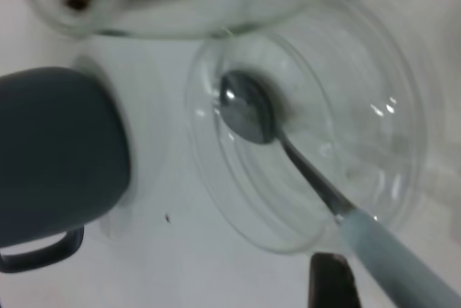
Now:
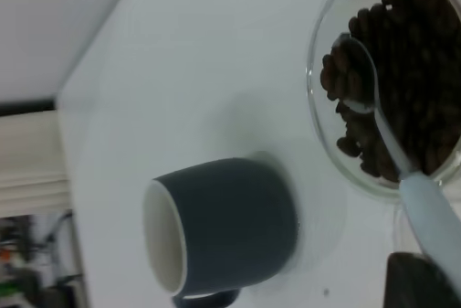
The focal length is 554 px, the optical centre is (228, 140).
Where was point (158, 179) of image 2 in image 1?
out of view
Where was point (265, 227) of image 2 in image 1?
[79, 148]
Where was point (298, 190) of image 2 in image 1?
[121, 98]
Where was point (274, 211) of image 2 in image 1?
[91, 128]
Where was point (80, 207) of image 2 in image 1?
out of view
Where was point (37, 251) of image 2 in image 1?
out of view
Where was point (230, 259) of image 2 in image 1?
[31, 194]
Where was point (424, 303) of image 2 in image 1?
on the gripper
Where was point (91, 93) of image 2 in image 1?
out of view
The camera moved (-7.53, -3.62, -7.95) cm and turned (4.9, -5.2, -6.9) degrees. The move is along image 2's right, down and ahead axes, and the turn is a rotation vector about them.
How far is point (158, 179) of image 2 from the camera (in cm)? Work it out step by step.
Match in image 1: out of view, so can't triangulate
Depth: about 36.8 cm
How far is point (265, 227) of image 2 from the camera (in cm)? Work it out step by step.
Match in image 1: (79, 148)
Lens distortion: small
Corrected for the turn = (79, 148) rotated by (-4.9, 5.2, 6.9) degrees = (129, 180)
Parallax in x = 129 - 265 = -136 px
Pixels from centre = 129 - 228 = -99 px
Depth = (focal length * move right - pixels from centre * move ahead) / parallax = (554 * (-7.53) - (-99) * (-7.95)) / (-136) = (-4171.62 - 787.05) / (-136) = -4958.67 / (-136) = 36.5 cm
